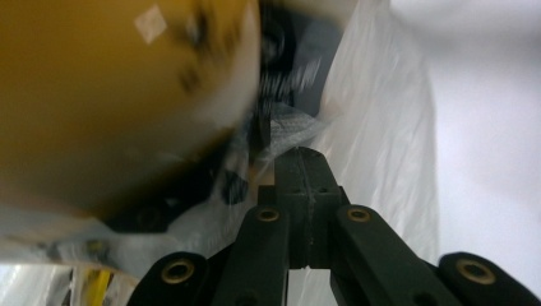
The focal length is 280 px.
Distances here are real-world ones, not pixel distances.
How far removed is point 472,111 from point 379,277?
18.8 centimetres

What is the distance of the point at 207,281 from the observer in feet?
0.180

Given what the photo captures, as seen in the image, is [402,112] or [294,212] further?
[402,112]

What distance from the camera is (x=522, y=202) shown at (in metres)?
0.151

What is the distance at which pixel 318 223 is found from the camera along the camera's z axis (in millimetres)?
75

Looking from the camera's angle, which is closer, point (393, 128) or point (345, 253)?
point (345, 253)

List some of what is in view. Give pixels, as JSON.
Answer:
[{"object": "bottle", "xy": [121, 96]}]

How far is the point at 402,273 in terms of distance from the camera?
0.050 meters

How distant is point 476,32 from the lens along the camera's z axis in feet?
0.771

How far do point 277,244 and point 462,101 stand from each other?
196 mm

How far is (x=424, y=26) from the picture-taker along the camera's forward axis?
9.40 inches

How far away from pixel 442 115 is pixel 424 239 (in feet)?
0.297

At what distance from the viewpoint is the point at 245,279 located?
5.0 centimetres

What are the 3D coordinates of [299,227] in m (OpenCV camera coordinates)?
(0.008, 0.021, 0.075)

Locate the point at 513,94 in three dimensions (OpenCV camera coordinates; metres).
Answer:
(0.174, -0.041, 0.195)

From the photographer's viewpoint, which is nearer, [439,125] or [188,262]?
[188,262]

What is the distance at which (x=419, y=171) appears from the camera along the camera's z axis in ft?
0.530

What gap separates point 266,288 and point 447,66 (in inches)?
9.10
